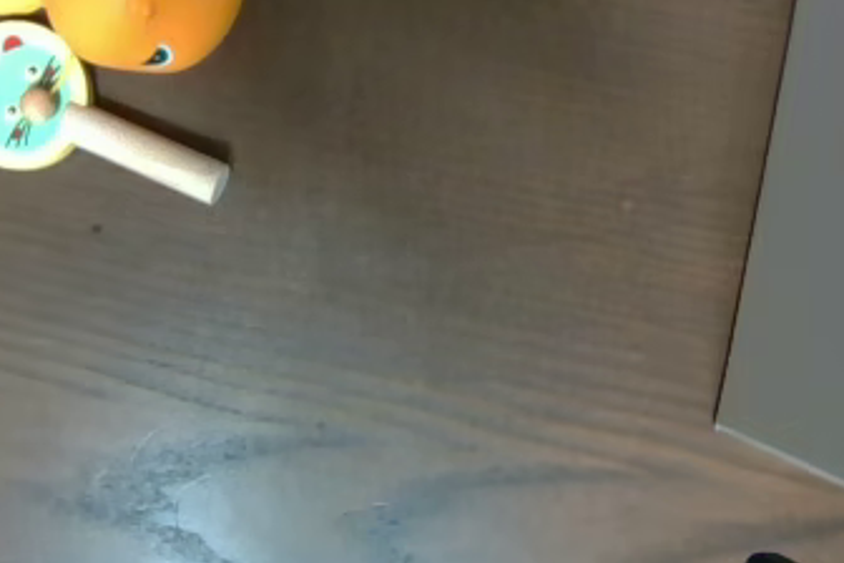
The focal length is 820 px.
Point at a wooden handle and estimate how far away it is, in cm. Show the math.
Position in the image: (106, 134)
Endpoints: (63, 116), (223, 187)
Size in the image = √((223 − 63)² + (187 − 116)²) = 175 px
Actual size ≈ 5.9 cm
Distance from the camera = focal length × actual size / size in the image = 820 × 5.9 / 175 = 27.6 cm
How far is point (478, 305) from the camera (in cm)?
30.0
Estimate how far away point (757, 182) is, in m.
0.300
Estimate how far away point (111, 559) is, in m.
0.303
